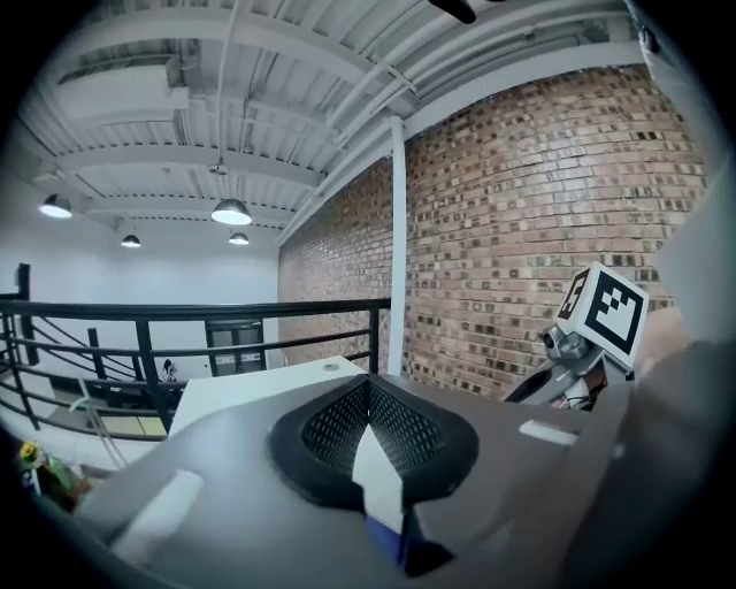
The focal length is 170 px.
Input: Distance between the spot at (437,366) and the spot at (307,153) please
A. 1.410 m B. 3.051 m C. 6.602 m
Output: B. 3.051 m
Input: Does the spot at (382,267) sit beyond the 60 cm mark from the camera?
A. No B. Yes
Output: B. Yes
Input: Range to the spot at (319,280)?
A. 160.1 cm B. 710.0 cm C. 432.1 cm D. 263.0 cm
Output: D. 263.0 cm
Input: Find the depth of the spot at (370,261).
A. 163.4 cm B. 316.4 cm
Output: A. 163.4 cm
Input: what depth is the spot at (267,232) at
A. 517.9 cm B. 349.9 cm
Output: A. 517.9 cm
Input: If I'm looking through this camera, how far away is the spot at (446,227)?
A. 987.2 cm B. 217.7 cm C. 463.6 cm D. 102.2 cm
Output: D. 102.2 cm
